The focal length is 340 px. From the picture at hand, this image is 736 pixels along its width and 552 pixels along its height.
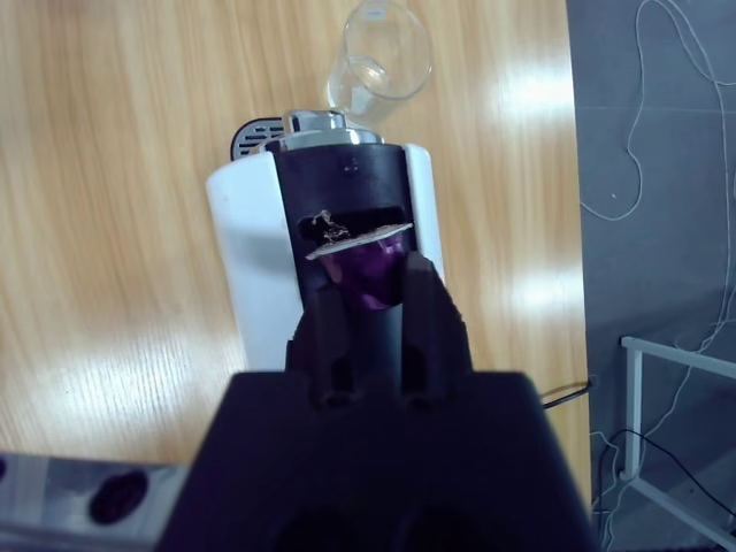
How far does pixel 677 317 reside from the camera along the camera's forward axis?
1.736m

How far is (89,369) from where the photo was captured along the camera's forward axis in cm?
28.6

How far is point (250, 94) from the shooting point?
0.304 meters

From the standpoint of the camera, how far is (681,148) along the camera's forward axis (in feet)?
5.292

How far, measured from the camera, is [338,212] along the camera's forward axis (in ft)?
0.405

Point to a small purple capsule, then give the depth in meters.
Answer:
[362, 261], 0.106 meters

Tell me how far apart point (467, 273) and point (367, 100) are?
0.711ft

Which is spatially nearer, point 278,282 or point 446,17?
point 278,282

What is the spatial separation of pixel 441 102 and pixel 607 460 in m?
1.962

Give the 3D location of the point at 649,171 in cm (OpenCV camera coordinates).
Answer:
(124.5, -55.3, 154.7)

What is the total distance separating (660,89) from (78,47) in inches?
83.53

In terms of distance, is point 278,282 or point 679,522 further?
point 679,522

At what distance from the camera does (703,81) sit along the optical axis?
1632 mm

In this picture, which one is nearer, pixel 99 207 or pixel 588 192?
pixel 99 207

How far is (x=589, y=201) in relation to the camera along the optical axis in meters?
1.439

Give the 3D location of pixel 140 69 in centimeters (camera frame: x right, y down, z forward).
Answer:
(-19.4, -18.3, 27.4)

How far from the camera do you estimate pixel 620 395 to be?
64.71 inches

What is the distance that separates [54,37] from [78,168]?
10.3cm
